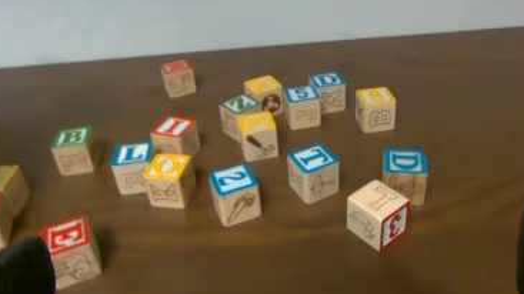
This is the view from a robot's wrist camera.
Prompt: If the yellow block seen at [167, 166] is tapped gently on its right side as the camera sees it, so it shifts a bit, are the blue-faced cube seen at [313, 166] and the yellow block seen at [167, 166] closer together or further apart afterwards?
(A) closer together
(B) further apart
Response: (B)

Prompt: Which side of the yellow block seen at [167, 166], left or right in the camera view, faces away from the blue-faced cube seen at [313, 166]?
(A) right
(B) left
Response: (B)

